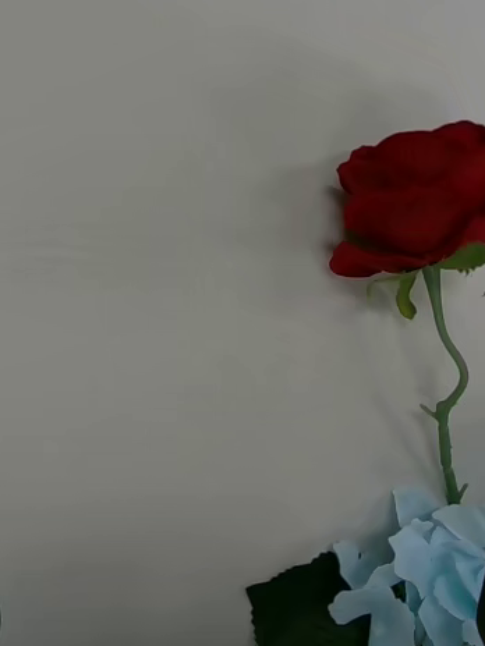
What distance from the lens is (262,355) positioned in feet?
0.865

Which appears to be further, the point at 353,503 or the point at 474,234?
the point at 353,503

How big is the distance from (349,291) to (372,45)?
0.134m

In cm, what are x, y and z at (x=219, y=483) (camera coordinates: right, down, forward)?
(-1.1, 7.4, 25.7)

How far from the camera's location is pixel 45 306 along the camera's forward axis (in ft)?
0.721

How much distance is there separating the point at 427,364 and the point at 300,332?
0.282 ft

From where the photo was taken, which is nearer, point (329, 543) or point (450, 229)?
point (450, 229)

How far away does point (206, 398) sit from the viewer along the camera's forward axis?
0.828 ft

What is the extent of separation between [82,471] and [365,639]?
6.22 inches

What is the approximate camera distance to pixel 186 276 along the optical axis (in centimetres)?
24.5

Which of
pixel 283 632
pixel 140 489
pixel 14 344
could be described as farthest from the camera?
pixel 283 632

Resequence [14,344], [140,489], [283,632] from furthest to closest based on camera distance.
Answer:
[283,632] → [140,489] → [14,344]

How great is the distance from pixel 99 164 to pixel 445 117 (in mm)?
202

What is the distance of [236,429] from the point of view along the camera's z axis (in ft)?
0.851

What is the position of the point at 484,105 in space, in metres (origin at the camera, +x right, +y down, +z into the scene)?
(0.146, -0.132, 0.321)

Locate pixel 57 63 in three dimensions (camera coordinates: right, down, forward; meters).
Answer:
(-0.075, -0.106, 0.217)

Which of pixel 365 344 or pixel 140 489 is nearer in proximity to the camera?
pixel 140 489

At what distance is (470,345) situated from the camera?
32.4 cm

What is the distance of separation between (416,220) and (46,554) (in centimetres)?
20.7

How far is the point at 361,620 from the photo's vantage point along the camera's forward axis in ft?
0.885

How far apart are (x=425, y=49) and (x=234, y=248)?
0.167m

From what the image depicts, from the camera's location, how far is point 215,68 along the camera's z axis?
0.246 meters

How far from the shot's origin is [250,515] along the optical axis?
0.868 feet
